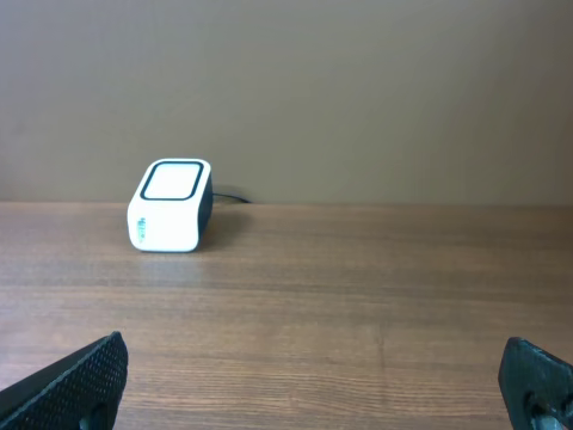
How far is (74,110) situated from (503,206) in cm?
69.7

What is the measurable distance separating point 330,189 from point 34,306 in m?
0.418

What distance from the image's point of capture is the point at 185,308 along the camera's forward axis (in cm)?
40.5

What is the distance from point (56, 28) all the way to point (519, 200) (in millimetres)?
748

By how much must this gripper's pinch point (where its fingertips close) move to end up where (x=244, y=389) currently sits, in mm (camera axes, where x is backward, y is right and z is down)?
(-215, -40, 104)

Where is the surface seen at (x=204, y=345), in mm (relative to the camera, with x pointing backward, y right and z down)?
(-356, -73, 118)

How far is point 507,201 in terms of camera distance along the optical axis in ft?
2.033

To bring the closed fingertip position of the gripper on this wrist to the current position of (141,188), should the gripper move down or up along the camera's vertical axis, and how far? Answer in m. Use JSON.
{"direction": "up", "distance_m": 0.070}

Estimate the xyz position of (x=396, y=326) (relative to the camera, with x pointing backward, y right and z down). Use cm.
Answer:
(-36.9, 10.7, 10.8)

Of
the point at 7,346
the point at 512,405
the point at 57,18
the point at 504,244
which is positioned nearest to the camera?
the point at 512,405

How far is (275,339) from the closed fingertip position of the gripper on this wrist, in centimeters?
27.6

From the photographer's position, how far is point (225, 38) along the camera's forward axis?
1.790 feet

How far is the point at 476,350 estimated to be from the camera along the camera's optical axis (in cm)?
33.6

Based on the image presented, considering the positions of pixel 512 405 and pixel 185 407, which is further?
pixel 185 407

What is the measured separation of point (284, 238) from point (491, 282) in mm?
265

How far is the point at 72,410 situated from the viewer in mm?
78

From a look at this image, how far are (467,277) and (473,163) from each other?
0.238 m

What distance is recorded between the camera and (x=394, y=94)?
22.08 inches

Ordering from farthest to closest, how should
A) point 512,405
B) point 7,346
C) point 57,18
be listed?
1. point 57,18
2. point 7,346
3. point 512,405

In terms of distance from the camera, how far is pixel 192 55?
0.558 m

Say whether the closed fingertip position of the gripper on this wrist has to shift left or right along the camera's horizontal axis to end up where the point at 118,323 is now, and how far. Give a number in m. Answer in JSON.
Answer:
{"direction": "left", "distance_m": 0.169}

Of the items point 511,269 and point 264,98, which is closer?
point 511,269

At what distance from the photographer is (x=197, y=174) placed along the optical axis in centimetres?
53.9

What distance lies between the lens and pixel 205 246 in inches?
20.55

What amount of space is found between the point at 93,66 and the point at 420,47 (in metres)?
0.469

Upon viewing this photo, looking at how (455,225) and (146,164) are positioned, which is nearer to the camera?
(455,225)

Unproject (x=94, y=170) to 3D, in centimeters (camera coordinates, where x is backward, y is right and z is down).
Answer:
(-64.5, -30.7, -7.2)
